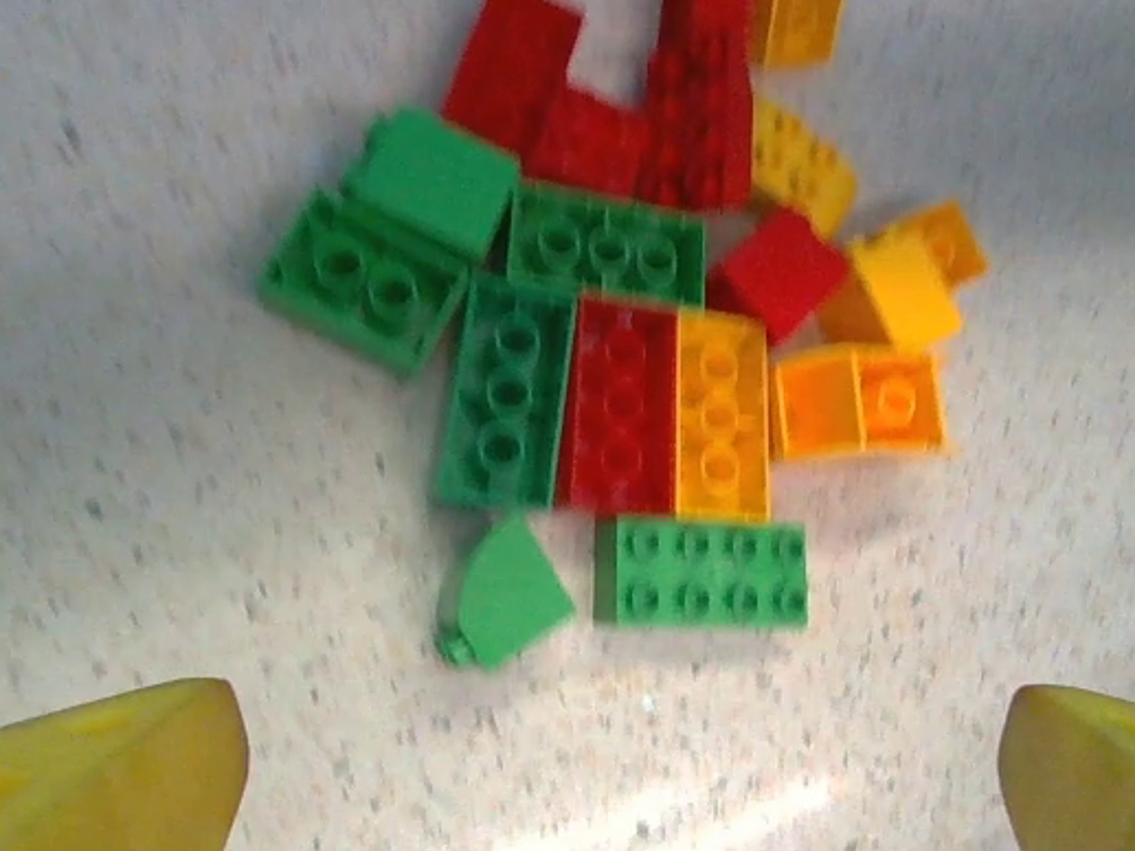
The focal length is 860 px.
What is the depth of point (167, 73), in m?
0.247
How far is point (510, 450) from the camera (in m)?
0.239
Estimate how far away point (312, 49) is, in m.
0.263
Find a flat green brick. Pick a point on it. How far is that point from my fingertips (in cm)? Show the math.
Where the fingertips would meet: at (619, 729), depth ≈ 9.3 cm
Flat green brick: at (701, 571), depth ≈ 25.3 cm
Forward = object depth - fingertip depth = 25.3 - 9.3 = 16.0 cm
Right of the fingertips ≈ 2.6 cm
Down from the fingertips ≈ 1.2 cm
Distance = sqrt(forward^2 + right^2 + down^2) = sqrt(16.0^2 + 2.6^2 + 1.2^2) = 16.3 cm
